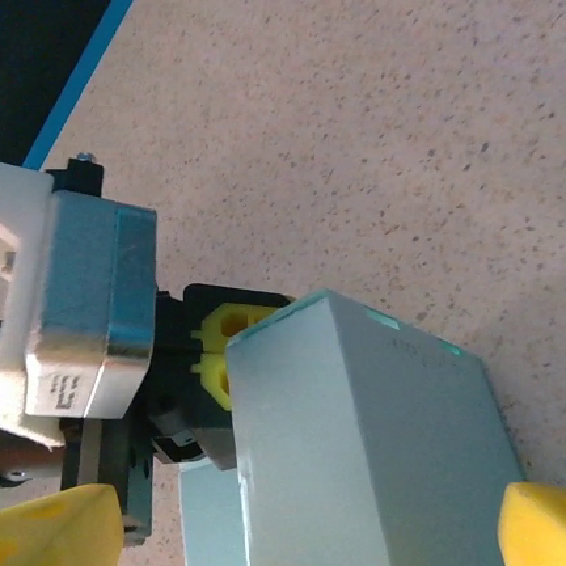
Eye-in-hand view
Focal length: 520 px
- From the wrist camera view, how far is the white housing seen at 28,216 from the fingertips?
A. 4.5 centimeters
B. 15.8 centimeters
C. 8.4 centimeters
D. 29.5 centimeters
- C
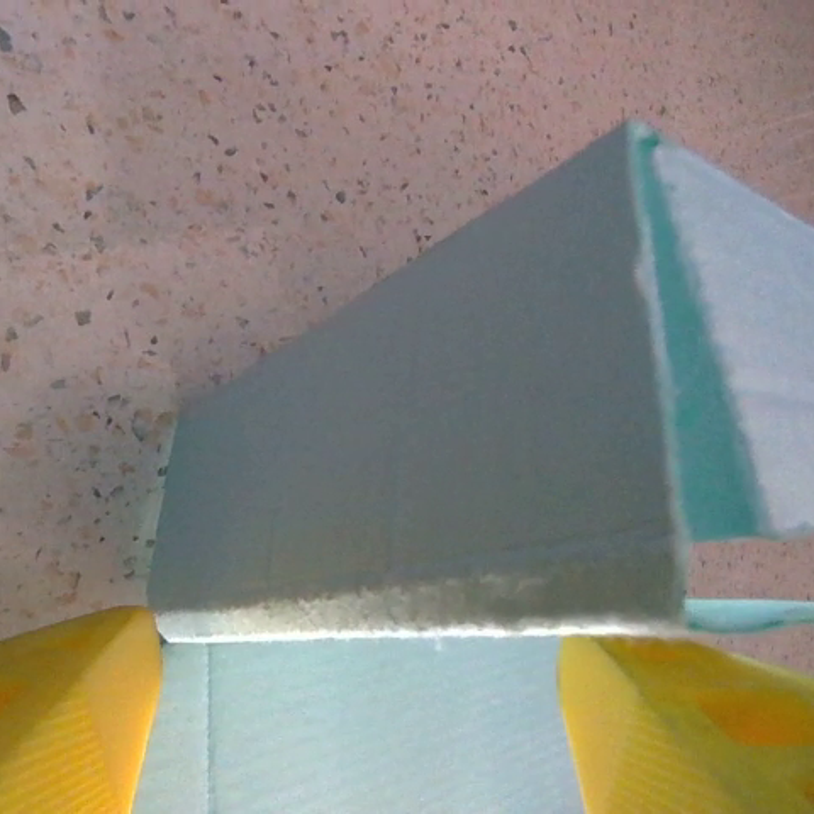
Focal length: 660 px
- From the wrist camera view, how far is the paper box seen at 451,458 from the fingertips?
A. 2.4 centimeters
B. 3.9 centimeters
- B
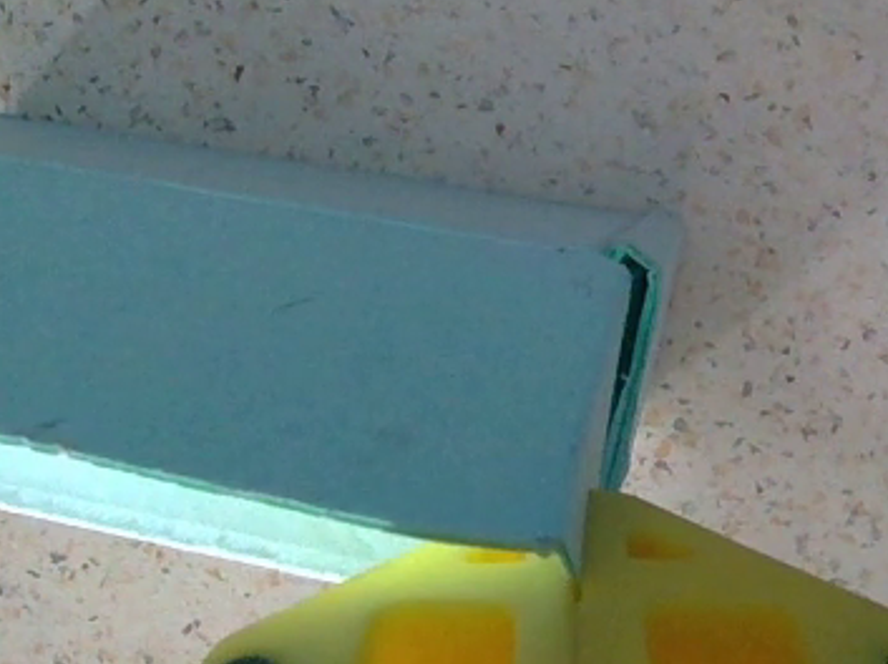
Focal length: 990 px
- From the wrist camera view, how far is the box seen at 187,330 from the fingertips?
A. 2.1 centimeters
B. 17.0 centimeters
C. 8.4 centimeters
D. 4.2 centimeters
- D
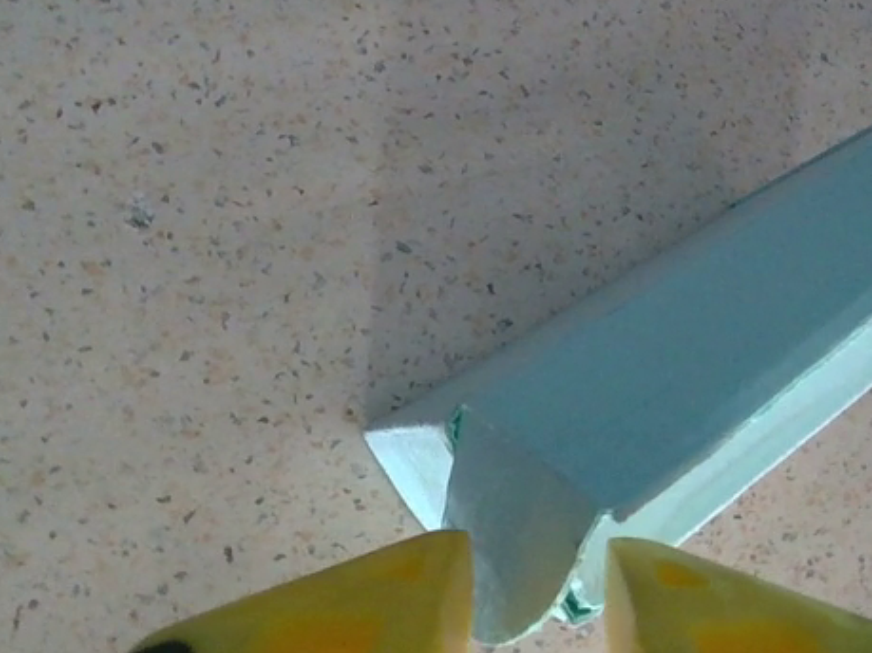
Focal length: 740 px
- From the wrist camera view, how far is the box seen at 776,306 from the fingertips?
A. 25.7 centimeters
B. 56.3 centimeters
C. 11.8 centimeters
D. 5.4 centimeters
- D
